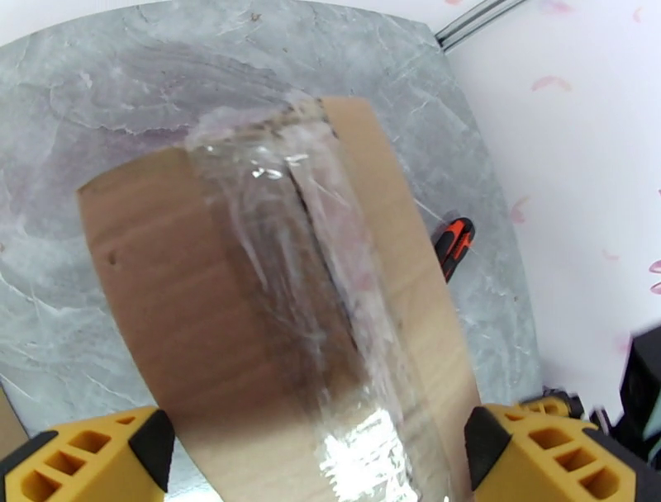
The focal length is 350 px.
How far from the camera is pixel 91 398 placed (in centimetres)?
20.0

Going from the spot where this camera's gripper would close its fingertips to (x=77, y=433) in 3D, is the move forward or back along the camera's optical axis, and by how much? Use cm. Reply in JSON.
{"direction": "back", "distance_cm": 2.9}

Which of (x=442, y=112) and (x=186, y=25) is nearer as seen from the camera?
(x=186, y=25)

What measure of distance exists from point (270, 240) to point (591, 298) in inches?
24.12

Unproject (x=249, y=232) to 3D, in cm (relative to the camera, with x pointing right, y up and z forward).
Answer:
(-2.2, 0.8, 10.4)

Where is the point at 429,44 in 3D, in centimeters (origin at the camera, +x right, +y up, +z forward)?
(17.8, 35.9, 47.4)

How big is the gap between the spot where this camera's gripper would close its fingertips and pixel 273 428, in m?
0.022

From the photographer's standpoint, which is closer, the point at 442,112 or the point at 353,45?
the point at 353,45

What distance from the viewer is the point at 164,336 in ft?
0.297

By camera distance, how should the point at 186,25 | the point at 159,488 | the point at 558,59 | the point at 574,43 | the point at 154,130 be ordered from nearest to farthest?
the point at 159,488 < the point at 154,130 < the point at 186,25 < the point at 574,43 < the point at 558,59

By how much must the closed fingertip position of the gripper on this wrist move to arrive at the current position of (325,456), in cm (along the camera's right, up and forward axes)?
(-0.2, -2.1, 1.7)

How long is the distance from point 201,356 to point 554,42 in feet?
2.073

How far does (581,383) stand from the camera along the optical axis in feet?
1.653

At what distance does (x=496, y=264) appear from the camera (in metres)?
0.459

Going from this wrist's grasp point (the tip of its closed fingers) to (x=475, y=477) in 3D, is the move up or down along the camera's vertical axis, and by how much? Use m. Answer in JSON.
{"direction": "down", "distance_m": 0.018}

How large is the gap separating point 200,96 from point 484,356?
45.6 centimetres

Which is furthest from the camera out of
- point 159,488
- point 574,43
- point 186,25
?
point 574,43

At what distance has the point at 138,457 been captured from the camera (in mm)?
67

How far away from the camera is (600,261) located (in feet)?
1.441

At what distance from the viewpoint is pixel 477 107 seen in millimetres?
543

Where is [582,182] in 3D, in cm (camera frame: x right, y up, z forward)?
(42.6, 12.5, 43.4)

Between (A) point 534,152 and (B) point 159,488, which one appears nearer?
(B) point 159,488

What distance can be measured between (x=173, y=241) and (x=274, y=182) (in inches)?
1.47

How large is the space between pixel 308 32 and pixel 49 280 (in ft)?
1.233

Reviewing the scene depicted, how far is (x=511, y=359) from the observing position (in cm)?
45.7

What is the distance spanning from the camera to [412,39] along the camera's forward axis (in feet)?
1.479
